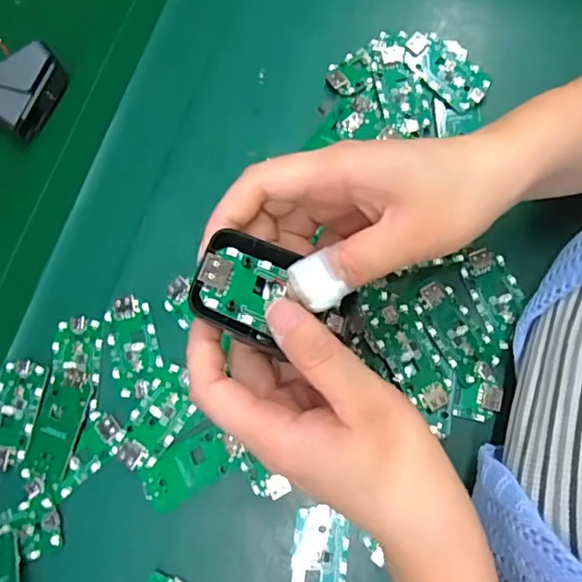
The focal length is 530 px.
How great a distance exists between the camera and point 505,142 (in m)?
0.22

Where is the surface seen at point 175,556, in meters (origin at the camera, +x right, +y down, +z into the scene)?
(-0.067, 0.154, 0.311)

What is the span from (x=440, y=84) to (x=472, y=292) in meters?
0.15

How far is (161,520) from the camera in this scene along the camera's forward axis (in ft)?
1.03

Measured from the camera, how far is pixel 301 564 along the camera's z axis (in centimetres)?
30.3

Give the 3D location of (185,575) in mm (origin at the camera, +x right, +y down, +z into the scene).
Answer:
(-60, 163, 308)

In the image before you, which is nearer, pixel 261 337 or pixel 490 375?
pixel 261 337

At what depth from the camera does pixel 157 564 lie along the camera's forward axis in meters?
0.31

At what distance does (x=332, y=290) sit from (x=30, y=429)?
0.740 ft

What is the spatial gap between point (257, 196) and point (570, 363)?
16.5 cm

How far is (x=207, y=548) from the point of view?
311 millimetres

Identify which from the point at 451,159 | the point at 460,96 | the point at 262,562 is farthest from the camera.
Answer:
the point at 460,96

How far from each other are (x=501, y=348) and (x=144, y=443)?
225mm

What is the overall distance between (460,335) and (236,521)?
0.17 m

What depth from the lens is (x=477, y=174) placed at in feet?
0.70

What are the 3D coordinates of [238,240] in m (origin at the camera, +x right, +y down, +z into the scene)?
(-0.023, -0.021, 0.226)

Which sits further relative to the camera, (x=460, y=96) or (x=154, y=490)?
(x=460, y=96)

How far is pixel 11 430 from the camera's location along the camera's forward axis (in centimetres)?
33.2

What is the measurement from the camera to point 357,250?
21.1 cm

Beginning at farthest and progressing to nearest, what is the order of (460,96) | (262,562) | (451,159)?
(460,96) → (262,562) → (451,159)

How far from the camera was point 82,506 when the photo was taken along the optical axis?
1.046 feet

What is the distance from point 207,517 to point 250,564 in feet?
0.12

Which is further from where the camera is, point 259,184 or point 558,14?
point 558,14
